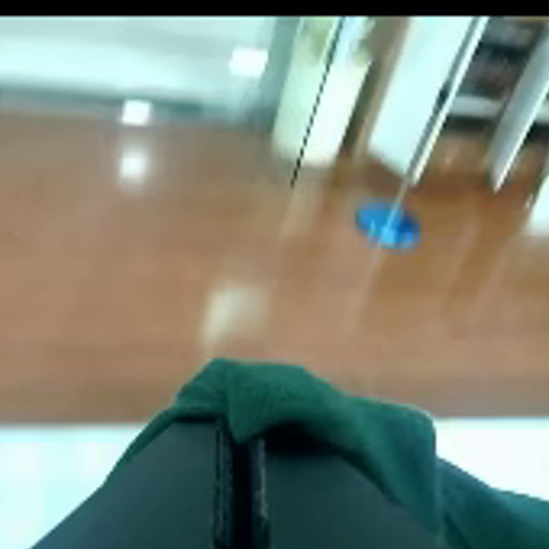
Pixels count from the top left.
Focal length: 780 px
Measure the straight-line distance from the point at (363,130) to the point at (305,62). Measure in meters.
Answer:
0.31 m
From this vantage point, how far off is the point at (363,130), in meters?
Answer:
2.37 m
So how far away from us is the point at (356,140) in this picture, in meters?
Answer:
2.39 m
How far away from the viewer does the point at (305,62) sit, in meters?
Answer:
2.17 m
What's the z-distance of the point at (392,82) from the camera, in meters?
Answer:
2.26 m
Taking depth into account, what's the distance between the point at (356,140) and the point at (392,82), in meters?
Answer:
0.21 m
